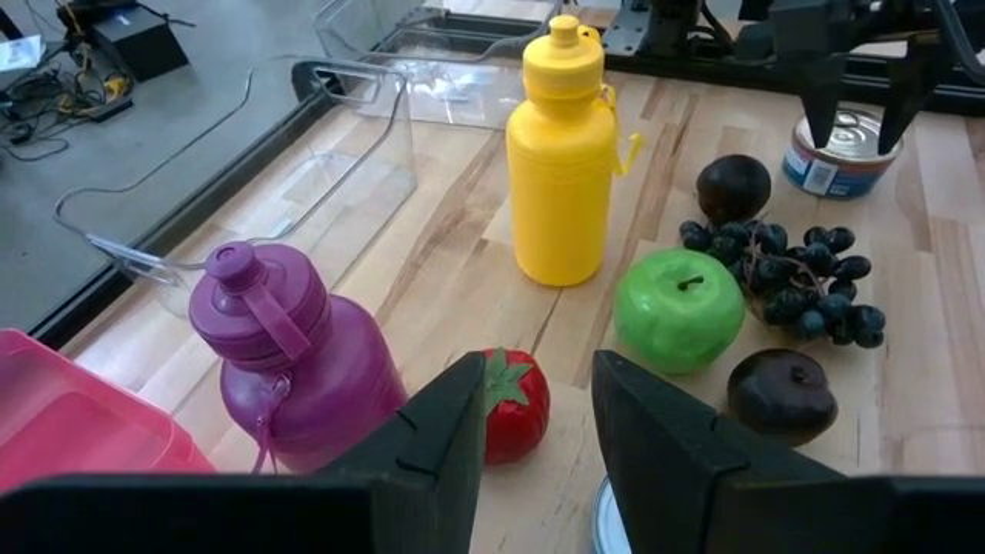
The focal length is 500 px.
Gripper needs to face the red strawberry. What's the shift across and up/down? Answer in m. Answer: left 0.00 / down 0.10
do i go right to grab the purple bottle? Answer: No.
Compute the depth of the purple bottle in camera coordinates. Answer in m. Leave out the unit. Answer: 0.18
